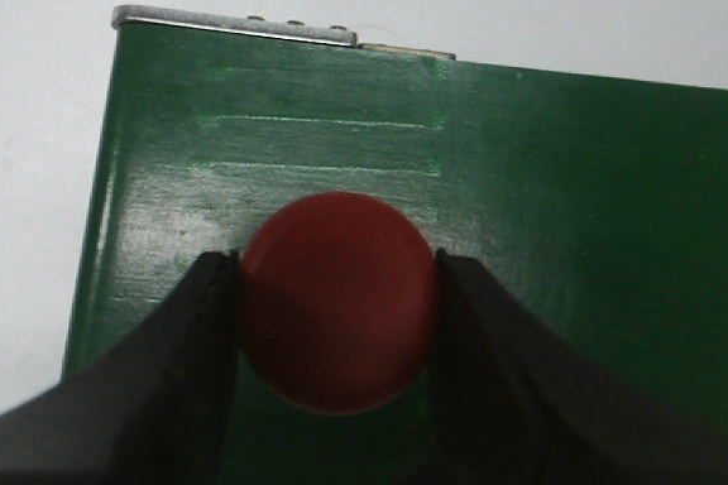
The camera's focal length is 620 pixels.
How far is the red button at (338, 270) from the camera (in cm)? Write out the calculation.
Real size ~ 4.0 cm
Opposite edges: (338, 192), (338, 412)
Size in the image = 412 - 192 = 220 px
Distance = focal length * real size / size in the image = 620 * 4.0 / 220 = 11.3 cm
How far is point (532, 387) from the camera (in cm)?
7.8
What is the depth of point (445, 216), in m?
0.198
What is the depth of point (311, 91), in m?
0.203
